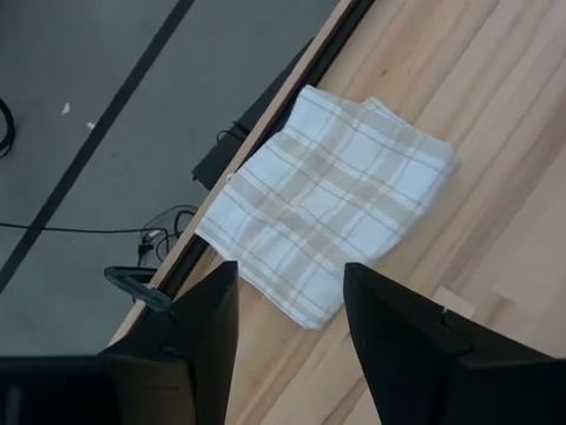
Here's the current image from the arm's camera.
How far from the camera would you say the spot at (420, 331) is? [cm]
Roughly 6.8 centimetres.

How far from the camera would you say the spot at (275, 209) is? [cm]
Roughly 45.3 centimetres.

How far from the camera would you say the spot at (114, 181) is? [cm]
Roughly 153.8 centimetres.

